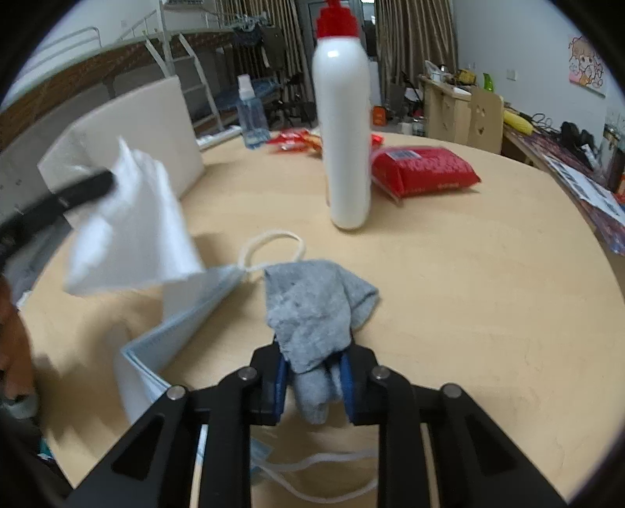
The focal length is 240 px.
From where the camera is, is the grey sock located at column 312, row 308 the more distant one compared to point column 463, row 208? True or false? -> false
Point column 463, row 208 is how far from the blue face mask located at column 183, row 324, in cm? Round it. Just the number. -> 26
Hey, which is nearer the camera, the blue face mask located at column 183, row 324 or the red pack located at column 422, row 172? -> blue face mask
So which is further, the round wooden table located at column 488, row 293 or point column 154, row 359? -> round wooden table located at column 488, row 293
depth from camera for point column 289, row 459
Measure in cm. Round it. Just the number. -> 9
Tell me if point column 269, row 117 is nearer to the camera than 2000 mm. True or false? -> false
